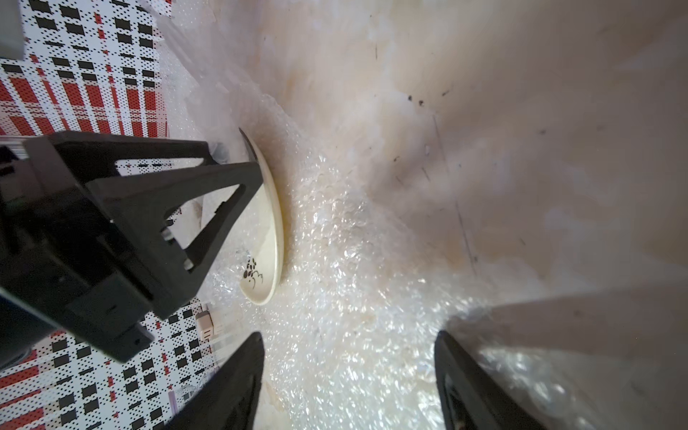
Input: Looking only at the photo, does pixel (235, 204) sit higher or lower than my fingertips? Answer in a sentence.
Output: Pixel (235, 204) is higher in the photo.
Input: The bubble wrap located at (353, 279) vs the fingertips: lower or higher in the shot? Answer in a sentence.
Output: The bubble wrap located at (353, 279) is higher in the shot.
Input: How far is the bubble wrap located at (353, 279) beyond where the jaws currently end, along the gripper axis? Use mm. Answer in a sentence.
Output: The gripper's remaining advance to be level with the bubble wrap located at (353, 279) is 46 mm.
